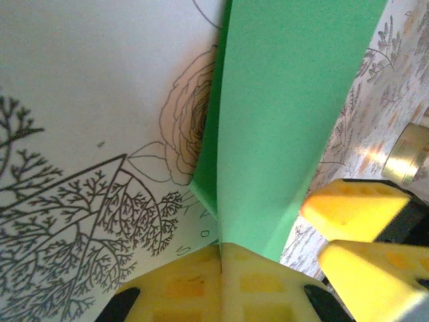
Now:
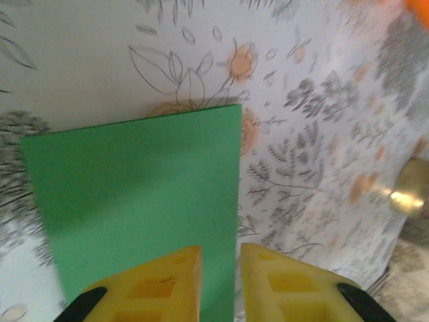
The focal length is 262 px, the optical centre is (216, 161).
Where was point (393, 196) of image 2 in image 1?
[387, 163]
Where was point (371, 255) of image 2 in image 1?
hidden
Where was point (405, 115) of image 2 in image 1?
[419, 79]
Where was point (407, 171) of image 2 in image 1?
[404, 138]
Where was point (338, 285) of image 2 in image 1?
on the gripper
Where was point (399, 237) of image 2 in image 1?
hidden
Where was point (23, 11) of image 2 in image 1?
out of view
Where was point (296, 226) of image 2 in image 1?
hidden
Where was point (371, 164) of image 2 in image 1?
[383, 132]
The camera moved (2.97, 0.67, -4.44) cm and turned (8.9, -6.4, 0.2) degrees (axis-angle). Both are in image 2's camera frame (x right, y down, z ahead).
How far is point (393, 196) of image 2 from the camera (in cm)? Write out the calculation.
Match in image 1: (387, 163)
Lens distortion: small
Without the rotation = (387, 163) rotated by (-8.9, 6.4, -0.2) degrees = (435, 205)
Shift in x = 435 - 393 = 42 px
Pixels from centre = 435 - 216 = 219 px
Depth = (focal length * move right - pixels from centre * move ahead) / shift = (262 * 2.97 - 219 * (-4.44)) / 42 = (778.14 - (-972.36)) / 42 = 1750.5 / 42 = 41.7 cm
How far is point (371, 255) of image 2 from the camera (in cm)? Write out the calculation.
Match in image 1: hidden, so can't triangulate
Estimated depth ≈ 46.2 cm
